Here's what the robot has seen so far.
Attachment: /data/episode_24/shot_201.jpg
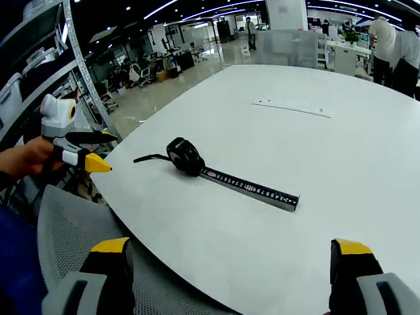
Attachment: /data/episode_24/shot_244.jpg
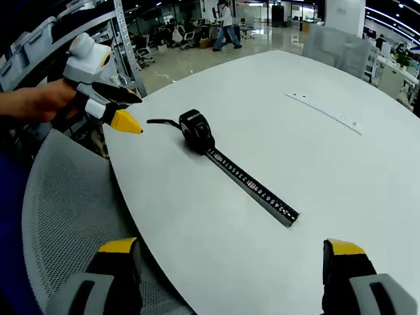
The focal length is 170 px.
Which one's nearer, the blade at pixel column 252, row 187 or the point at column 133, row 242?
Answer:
point at column 133, row 242
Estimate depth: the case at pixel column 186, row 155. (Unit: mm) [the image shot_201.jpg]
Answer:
387
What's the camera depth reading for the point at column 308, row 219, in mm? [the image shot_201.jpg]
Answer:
260
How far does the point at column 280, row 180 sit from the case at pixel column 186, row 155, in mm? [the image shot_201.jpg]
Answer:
217
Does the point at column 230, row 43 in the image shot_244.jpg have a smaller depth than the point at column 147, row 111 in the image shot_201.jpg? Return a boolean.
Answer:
false
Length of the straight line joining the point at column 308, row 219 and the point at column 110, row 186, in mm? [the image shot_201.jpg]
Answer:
556
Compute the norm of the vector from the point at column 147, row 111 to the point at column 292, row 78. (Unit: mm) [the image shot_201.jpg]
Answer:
2953
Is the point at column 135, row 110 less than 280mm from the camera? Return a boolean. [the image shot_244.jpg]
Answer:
false
